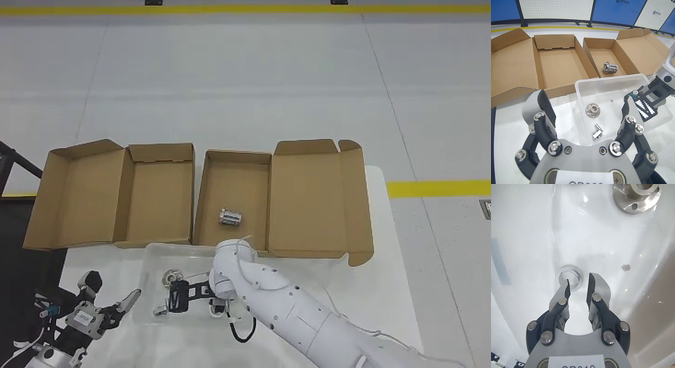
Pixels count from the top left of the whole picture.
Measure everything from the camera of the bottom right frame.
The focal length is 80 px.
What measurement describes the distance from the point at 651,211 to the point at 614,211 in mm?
50

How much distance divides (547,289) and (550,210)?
0.483 ft

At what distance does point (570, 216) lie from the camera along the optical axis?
0.120 meters

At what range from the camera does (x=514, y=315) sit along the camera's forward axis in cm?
24.4

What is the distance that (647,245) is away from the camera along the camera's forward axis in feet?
0.403

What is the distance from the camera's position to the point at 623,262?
0.139 metres

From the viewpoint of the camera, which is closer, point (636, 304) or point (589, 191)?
point (589, 191)

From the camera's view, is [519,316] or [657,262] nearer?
[657,262]

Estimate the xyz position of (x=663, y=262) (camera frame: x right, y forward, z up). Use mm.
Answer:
(119, 120, 19)

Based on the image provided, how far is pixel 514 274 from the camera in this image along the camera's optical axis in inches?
6.92

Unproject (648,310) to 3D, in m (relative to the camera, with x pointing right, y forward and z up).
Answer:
(0.106, 0.134, -0.056)

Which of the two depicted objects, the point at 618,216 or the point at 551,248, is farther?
the point at 551,248

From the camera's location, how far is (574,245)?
13.7cm

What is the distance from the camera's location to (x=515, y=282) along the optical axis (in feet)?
0.605

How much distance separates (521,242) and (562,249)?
7.6 cm

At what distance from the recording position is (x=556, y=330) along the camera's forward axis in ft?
0.201
